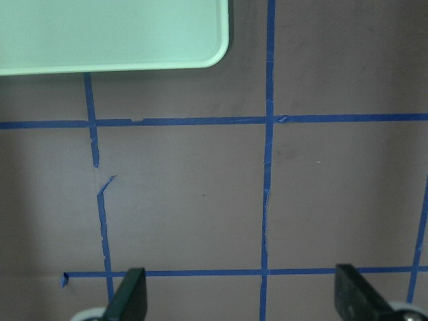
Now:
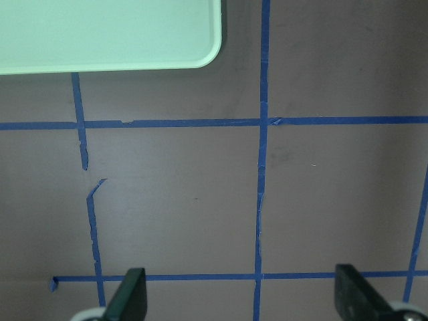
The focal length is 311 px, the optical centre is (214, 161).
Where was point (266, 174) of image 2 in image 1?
[272, 171]
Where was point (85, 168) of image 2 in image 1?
[96, 166]
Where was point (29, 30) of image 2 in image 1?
[44, 32]
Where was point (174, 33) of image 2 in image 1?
[183, 34]
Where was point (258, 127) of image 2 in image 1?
[264, 125]
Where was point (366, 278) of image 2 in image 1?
[369, 275]
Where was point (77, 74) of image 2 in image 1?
[89, 74]
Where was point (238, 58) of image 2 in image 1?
[244, 58]
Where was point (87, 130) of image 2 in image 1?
[98, 128]
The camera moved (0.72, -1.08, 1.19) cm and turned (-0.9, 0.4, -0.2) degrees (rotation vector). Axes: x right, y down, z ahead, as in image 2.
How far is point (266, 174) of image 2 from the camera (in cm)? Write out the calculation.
In image 1: (272, 171)
Lens distortion: small
Without the rotation = (272, 171) rotated by (0.9, -0.4, 0.2) degrees = (270, 166)
Disparity in y = 166 - 174 = -8 px, too small to triangulate
Depth by eye ≈ 43.6 cm
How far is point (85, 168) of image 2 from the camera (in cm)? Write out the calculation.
In image 1: (96, 166)
Lens distortion: small
Without the rotation = (96, 166) rotated by (0.9, -0.4, 0.2) degrees = (94, 161)
Disparity in x = 94 - 85 = 9 px, too small to triangulate
Depth by eye ≈ 43.0 cm
